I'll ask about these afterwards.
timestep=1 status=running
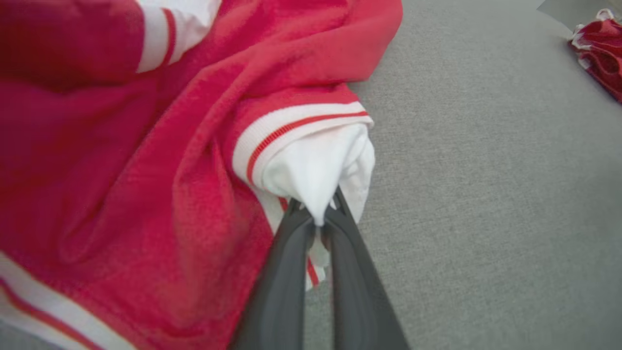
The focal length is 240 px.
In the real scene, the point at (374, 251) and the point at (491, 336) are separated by 9 centimeters, point to point.
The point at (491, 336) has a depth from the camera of 14 centimeters.
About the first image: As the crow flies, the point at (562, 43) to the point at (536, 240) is 40 centimeters.
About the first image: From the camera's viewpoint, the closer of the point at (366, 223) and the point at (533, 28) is the point at (366, 223).
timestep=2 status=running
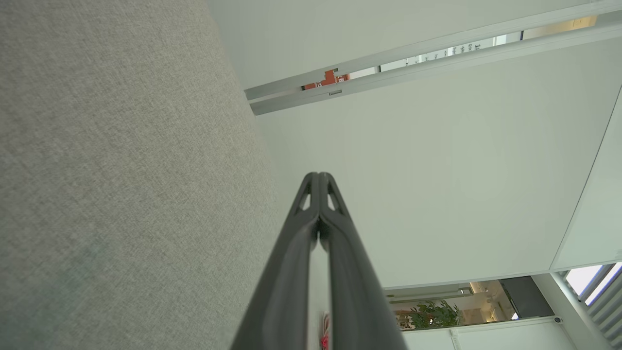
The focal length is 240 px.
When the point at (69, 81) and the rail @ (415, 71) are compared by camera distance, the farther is the rail @ (415, 71).
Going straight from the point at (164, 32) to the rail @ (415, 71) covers 57 centimeters.
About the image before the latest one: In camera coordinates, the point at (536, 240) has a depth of 17 centimeters.
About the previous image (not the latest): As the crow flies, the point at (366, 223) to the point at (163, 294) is 11 centimeters.
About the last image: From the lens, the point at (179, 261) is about 18 centimeters away.
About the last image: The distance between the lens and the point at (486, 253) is 94 centimeters.
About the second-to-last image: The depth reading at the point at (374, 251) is 14 centimeters.
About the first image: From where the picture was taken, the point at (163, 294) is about 10 centimeters away.
